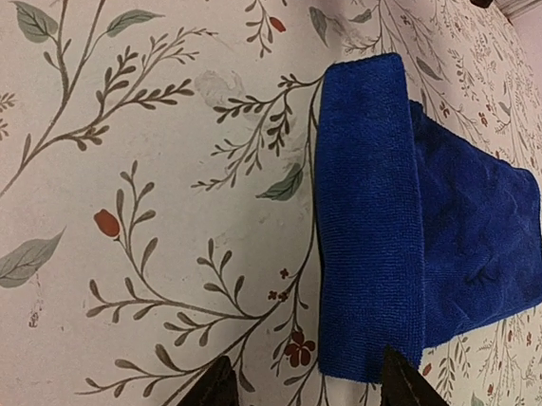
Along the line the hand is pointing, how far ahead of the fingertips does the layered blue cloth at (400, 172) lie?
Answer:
5.9cm
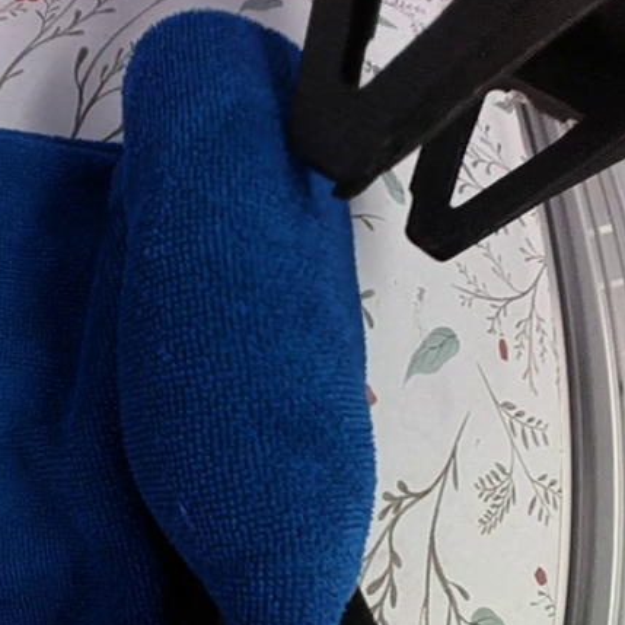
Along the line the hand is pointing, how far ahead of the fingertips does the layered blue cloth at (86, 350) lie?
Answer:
2.0cm
